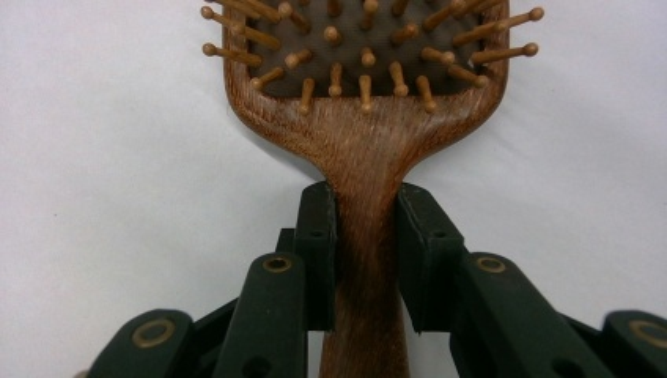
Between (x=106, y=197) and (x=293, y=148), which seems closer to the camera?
(x=293, y=148)

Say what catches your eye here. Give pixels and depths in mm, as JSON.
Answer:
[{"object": "hairbrush", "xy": [362, 103], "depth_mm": 84}]

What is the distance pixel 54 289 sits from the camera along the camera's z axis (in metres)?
0.108

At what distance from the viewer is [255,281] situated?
0.207 feet

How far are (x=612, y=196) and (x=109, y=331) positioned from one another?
17.1cm

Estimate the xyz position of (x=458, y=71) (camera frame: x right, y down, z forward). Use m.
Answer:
(0.031, -0.028, 0.083)

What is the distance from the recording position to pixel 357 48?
0.085m

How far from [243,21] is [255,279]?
0.212 feet

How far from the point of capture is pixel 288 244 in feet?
0.265

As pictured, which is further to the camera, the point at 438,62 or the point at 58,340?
the point at 58,340

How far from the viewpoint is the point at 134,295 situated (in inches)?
4.29

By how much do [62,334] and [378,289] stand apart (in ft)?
0.335

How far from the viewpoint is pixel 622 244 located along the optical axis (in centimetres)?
11.3

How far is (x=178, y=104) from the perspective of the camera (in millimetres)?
113

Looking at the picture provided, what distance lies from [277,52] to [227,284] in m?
0.072

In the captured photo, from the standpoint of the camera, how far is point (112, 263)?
0.109m

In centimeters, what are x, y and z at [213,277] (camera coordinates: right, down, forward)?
(-3.8, 2.9, 11.0)

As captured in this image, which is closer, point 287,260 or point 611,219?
point 287,260
